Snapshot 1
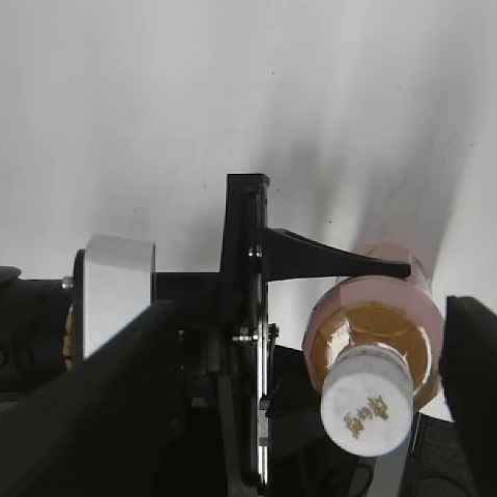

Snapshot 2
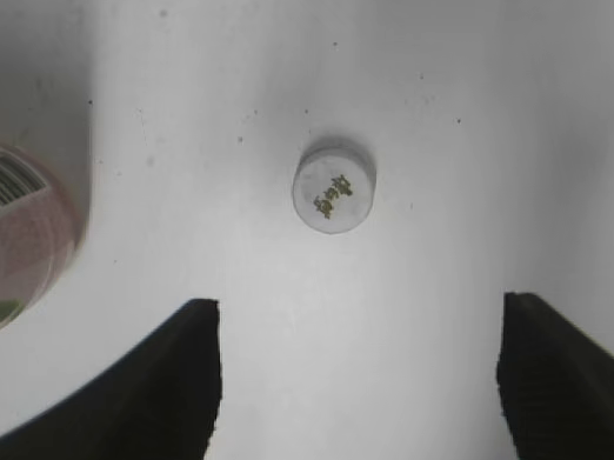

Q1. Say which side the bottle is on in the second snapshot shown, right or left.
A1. left

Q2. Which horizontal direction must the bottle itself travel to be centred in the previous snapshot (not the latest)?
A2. left

